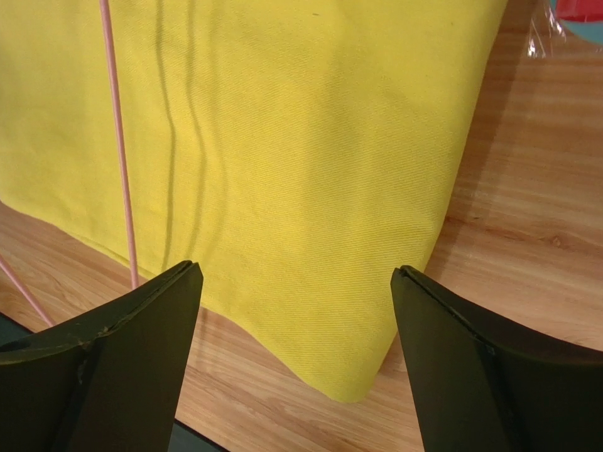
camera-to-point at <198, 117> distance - 26.6 cm.
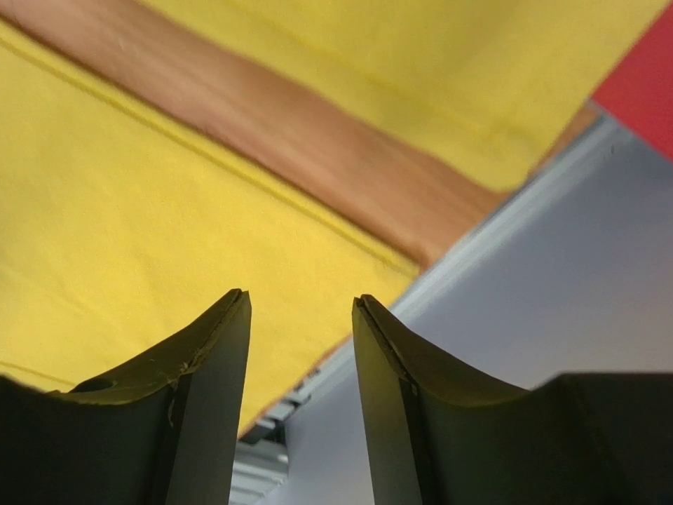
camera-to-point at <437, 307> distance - 34.1 cm.
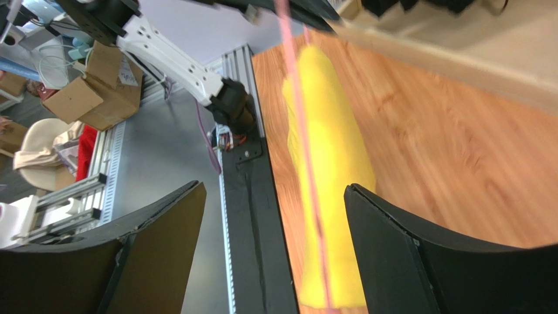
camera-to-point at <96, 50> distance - 80.5 cm.
